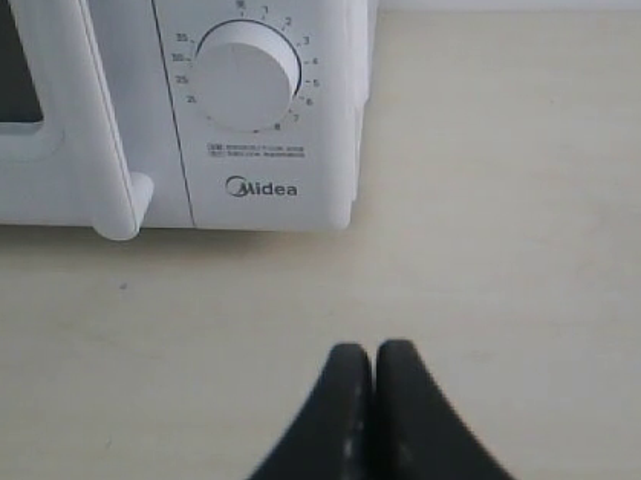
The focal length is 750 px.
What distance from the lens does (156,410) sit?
0.333m

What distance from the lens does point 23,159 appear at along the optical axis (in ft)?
1.236

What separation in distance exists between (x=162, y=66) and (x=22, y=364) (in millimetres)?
149

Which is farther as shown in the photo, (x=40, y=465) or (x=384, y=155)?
(x=384, y=155)

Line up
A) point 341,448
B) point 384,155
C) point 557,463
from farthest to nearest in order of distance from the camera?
point 384,155 > point 557,463 > point 341,448

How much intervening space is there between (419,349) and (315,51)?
143mm

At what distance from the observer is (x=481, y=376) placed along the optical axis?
336 millimetres

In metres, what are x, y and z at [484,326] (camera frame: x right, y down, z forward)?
(0.078, 0.041, 0.359)

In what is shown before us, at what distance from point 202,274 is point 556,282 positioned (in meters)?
0.182

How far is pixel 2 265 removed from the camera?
41.4cm

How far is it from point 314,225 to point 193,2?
128 mm

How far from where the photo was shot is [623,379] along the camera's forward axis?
12.98 inches

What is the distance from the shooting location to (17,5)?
0.303 m

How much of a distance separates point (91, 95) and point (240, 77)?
6.3 centimetres

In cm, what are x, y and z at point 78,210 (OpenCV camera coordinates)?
(-12.2, -1.6, 39.4)

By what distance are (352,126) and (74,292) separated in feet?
0.538

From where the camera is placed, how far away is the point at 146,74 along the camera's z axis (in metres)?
0.340

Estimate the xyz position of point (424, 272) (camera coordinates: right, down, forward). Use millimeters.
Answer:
(54, 17, 391)

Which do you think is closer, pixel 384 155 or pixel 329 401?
pixel 329 401

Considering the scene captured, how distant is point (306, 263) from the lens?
0.402 meters

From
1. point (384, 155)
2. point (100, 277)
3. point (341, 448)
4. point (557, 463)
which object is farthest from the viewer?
point (384, 155)

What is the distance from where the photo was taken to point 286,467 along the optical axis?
3.28 inches

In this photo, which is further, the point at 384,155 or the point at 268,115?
the point at 384,155
